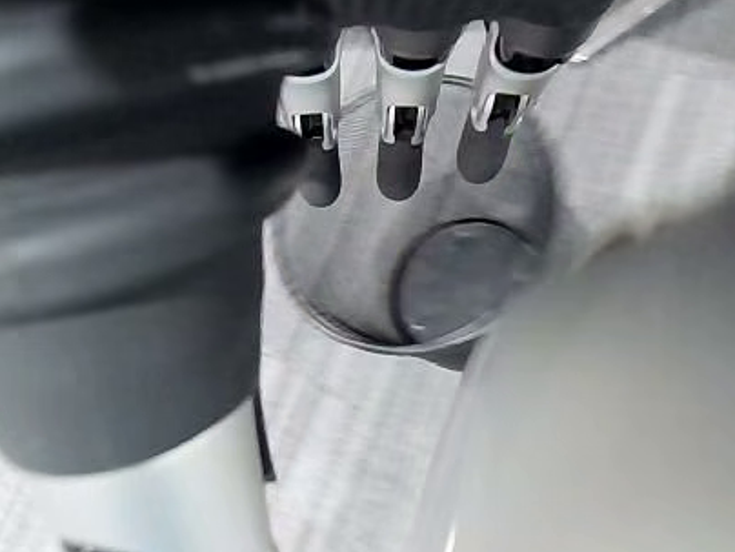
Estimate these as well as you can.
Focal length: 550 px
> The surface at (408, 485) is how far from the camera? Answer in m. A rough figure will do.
0.58
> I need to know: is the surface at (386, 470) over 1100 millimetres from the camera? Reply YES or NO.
NO.
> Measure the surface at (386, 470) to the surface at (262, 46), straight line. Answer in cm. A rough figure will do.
59
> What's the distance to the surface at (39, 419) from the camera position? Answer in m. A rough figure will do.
0.05
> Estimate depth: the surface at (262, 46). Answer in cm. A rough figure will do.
5
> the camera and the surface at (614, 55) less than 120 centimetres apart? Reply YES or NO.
YES.
